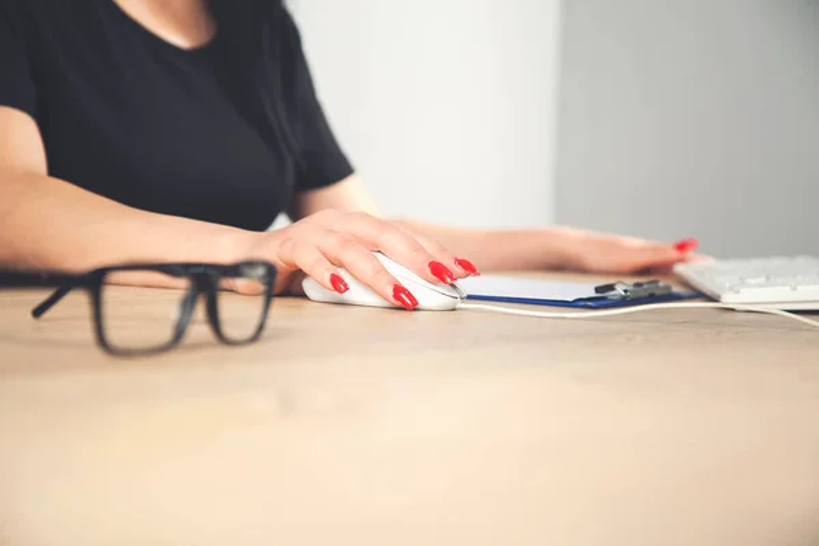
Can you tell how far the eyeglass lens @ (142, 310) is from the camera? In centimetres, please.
Its depth is about 65 centimetres.
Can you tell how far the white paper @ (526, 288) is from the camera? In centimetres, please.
Its depth is about 82 centimetres.
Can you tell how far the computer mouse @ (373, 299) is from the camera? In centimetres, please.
Its depth is about 70 centimetres.
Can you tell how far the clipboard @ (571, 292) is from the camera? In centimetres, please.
Its depth is about 79 centimetres.
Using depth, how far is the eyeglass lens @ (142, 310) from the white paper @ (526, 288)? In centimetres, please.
I'd say 30 centimetres.
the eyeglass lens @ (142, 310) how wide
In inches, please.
It measures about 2 inches.
